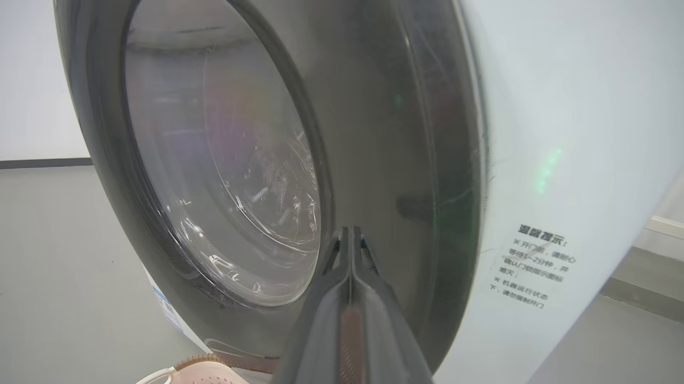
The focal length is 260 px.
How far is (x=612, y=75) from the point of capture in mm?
113

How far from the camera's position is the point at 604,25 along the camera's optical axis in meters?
0.11

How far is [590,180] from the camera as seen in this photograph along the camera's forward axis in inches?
5.42

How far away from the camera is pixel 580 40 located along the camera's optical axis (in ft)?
0.39

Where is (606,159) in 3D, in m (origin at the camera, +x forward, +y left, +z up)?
(0.128, -0.137, 0.028)

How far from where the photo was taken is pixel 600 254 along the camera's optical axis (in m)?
0.14

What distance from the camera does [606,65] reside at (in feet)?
0.37

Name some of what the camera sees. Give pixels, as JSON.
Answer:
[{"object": "closed glossy black door", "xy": [427, 160]}]

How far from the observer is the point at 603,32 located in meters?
0.11

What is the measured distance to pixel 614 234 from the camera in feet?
0.43

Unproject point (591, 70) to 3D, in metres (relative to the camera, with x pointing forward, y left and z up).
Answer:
(0.120, -0.122, 0.069)
